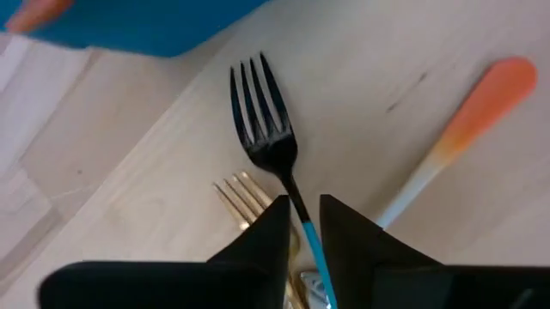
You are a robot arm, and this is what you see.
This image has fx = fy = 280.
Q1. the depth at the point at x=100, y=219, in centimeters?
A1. Around 15.2 centimeters.

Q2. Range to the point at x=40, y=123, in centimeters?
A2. Around 15.4 centimeters.

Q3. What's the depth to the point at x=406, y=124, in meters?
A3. Around 0.119 meters.

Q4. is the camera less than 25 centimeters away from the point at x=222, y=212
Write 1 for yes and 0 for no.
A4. 1

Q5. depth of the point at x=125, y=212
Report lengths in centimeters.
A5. Around 14.8 centimeters.

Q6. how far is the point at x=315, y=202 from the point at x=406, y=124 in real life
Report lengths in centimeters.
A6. Around 5.2 centimeters.

